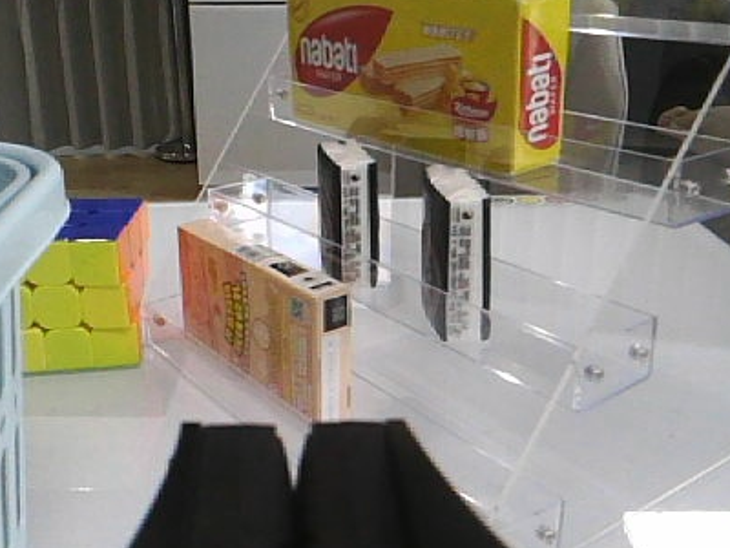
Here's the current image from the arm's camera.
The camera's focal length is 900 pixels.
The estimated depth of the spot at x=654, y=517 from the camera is 45 cm.
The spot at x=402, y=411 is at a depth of 53 cm.
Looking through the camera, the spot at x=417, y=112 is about 51 cm away.
